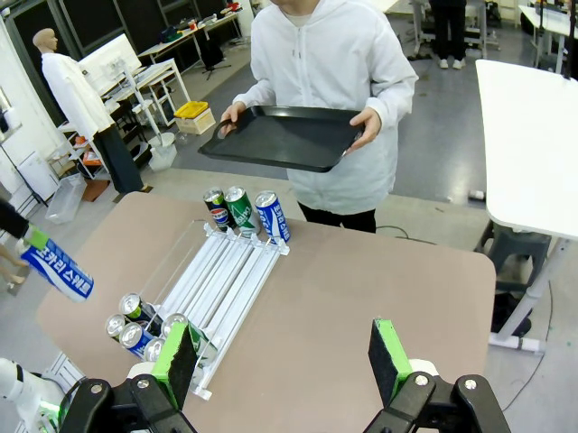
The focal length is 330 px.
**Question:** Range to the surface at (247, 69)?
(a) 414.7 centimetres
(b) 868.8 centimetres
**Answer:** (a)

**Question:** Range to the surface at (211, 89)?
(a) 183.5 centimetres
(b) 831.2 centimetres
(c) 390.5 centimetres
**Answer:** (c)

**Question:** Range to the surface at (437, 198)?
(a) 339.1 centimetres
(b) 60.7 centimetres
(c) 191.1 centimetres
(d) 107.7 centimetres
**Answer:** (c)

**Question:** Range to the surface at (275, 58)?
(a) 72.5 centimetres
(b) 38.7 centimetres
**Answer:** (a)

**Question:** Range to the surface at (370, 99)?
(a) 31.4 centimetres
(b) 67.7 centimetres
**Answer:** (b)

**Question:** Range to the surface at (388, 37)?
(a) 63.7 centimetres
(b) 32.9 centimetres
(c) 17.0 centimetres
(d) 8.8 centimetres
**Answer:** (a)

